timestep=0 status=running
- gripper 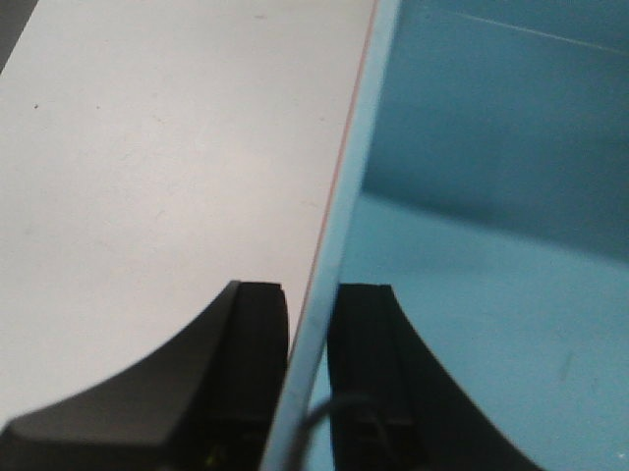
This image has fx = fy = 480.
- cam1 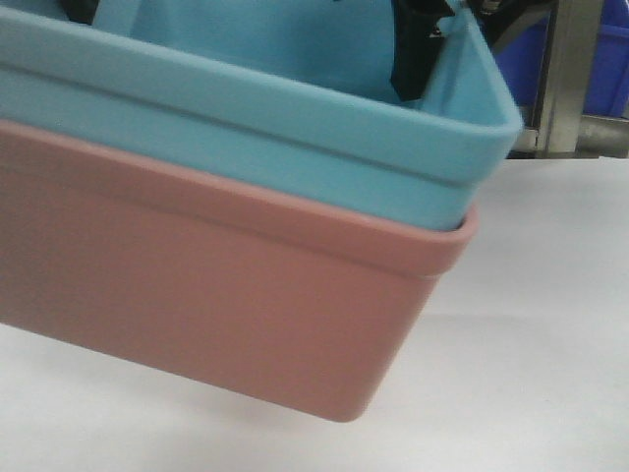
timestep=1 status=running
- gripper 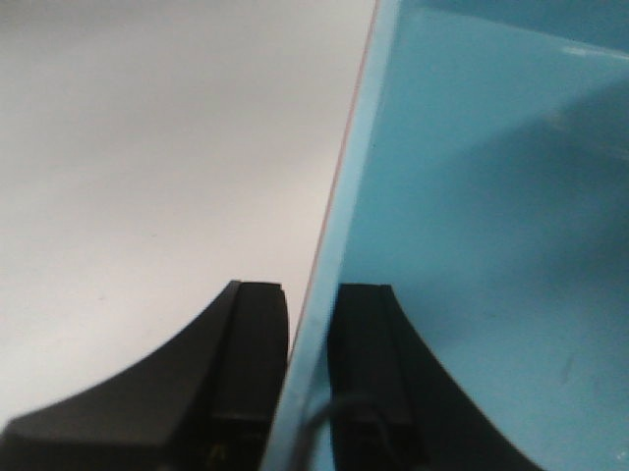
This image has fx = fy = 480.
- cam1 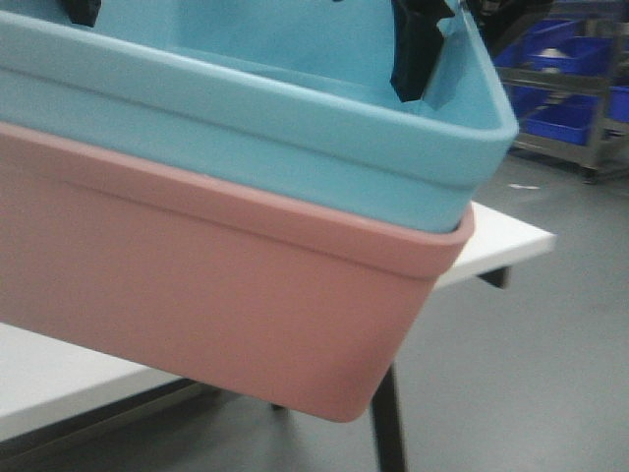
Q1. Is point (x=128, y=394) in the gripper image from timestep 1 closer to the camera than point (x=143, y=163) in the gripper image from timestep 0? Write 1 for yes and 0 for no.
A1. 1

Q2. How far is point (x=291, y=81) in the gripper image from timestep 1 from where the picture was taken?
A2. 16.4 in

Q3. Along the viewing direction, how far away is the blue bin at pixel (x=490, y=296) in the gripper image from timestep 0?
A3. 7.8 in

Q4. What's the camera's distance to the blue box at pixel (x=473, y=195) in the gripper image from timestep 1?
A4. 7.0 in

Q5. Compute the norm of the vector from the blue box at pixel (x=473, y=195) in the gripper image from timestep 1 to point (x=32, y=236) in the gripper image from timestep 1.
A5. 12.2 in

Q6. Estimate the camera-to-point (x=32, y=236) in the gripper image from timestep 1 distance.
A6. 13.8 in

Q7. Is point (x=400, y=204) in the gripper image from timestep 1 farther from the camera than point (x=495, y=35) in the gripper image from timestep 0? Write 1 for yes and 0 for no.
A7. 0

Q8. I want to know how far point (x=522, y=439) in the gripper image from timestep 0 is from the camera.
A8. 7.7 in

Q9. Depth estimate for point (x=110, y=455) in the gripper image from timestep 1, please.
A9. 2.0 in

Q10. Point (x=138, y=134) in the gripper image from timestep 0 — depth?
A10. 14.9 in

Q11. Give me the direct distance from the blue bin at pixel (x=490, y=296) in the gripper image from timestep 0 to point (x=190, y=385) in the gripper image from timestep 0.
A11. 6.2 in

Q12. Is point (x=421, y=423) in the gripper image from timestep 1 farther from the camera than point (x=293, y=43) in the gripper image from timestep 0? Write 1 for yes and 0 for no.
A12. 0

